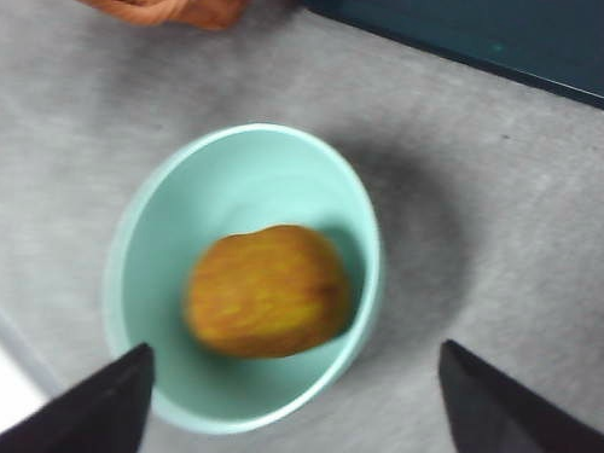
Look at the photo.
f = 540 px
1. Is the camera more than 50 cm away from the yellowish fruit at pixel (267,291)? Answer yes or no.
no
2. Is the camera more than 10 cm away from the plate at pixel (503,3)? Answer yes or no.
yes
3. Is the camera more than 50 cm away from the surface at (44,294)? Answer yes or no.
no
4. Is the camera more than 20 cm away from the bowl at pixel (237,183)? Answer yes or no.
yes
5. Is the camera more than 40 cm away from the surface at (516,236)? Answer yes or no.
no
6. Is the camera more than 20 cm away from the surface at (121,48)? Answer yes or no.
yes
